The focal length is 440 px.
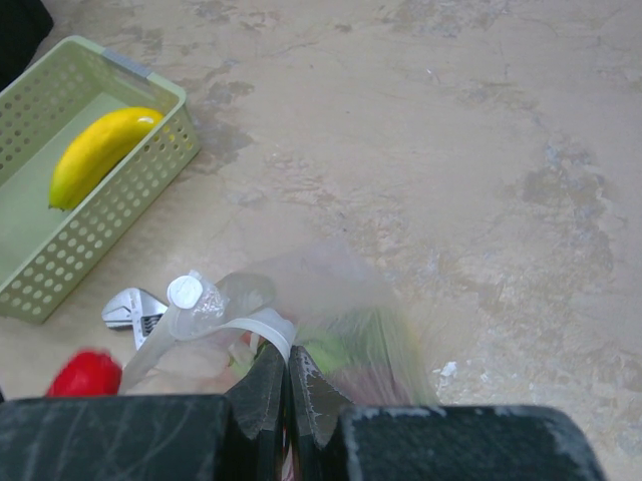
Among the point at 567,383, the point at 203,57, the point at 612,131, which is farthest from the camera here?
the point at 203,57

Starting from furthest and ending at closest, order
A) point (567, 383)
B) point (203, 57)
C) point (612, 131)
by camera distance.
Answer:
point (203, 57)
point (612, 131)
point (567, 383)

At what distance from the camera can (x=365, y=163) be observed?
1.604ft

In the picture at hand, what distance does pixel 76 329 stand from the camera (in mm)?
432

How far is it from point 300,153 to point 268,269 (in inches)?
5.70

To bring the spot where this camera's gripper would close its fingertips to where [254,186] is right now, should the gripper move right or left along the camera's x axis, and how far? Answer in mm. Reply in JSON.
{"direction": "left", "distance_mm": 64}

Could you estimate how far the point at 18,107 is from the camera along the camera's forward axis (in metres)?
0.494

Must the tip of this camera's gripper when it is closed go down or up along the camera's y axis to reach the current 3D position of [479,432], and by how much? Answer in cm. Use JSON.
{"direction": "up", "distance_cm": 2.3}

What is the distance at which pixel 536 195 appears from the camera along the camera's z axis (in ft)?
1.492

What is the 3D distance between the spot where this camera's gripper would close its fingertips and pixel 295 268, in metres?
0.296

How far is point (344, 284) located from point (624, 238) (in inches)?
10.55

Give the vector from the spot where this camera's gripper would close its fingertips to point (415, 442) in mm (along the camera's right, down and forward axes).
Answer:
(19, -23, -113)

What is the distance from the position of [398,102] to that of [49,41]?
53.6cm

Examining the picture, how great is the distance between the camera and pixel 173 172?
493 mm

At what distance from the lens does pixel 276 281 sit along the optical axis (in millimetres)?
436

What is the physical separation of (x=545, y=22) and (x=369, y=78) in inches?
9.04

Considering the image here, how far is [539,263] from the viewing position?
0.424m

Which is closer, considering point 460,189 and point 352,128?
point 460,189

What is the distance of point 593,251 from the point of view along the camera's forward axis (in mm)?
425

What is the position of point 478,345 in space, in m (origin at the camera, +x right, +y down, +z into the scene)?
(0.140, 0.094, 0.396)

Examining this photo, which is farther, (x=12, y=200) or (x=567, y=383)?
(x=12, y=200)

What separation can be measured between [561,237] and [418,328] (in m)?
0.167

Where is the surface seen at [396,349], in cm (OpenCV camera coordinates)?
(6.6, 9.7, 39.0)

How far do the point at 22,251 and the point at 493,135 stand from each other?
1.795ft

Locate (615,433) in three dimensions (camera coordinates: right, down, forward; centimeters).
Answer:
(23.5, 15.4, 35.8)

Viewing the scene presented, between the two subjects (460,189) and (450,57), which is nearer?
(460,189)

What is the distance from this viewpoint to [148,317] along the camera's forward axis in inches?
16.42
